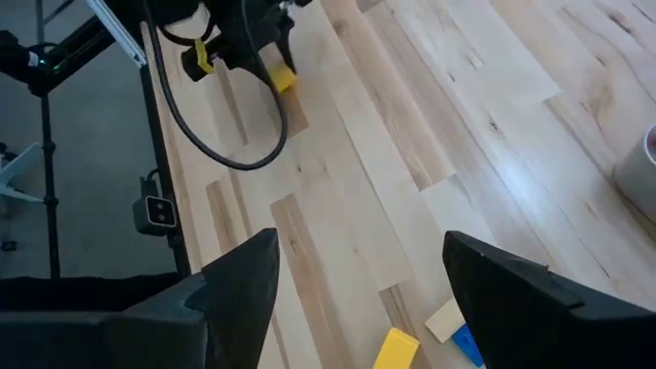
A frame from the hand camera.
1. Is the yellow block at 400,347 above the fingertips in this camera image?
No.
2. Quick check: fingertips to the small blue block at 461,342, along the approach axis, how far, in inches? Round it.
Approximately 5 inches.
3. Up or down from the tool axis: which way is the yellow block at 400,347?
Down.
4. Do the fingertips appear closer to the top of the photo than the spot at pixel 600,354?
Yes.
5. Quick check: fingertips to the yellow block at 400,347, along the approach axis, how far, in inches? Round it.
Approximately 6 inches.
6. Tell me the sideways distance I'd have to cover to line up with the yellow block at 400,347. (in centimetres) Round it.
5 centimetres right.
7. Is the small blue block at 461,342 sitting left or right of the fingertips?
Right.
